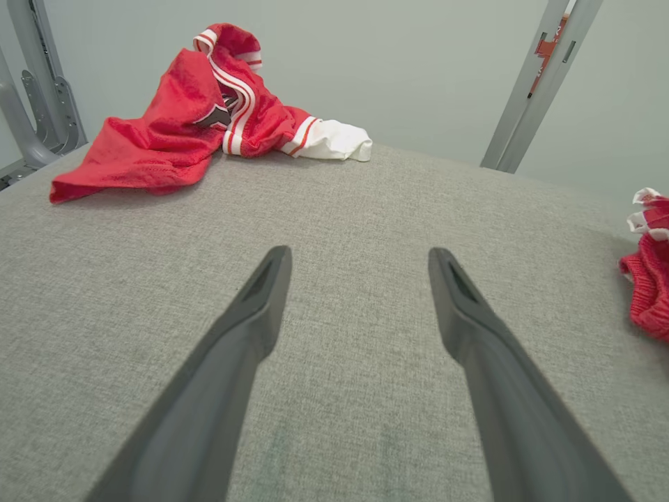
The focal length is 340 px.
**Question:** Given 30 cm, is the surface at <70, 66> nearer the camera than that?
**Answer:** No.

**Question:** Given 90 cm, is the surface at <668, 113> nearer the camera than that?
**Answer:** Yes.

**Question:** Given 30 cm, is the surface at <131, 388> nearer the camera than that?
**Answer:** Yes.

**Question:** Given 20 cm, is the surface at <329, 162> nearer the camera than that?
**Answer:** No.

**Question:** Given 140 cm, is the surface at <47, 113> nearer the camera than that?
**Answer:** Yes.

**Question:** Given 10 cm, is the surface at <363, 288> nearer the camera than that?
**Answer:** No.

